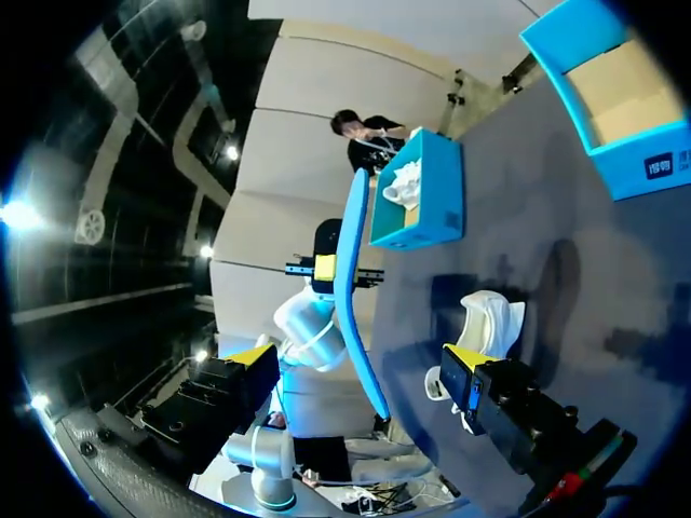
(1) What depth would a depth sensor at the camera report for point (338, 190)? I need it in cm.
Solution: 201
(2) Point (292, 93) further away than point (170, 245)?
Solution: No
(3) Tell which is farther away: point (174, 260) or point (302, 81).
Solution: point (174, 260)
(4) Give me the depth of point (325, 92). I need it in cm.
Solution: 161
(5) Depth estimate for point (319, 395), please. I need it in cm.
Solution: 203
